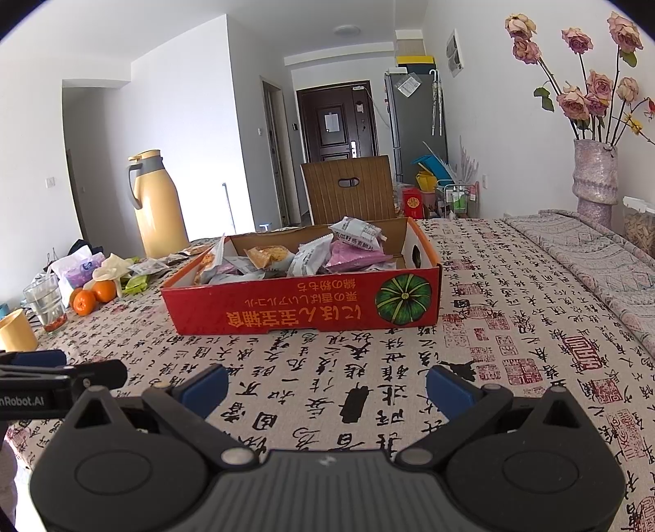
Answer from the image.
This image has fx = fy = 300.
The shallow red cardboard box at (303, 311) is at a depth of 0.32m.
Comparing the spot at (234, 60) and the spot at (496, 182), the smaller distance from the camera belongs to the spot at (496, 182).
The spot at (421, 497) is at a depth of 0.04m.
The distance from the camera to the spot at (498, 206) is 1.50m.
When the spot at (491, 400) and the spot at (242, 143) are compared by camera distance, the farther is the spot at (242, 143).
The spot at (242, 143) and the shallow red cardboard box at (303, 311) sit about 2.80m from each other.
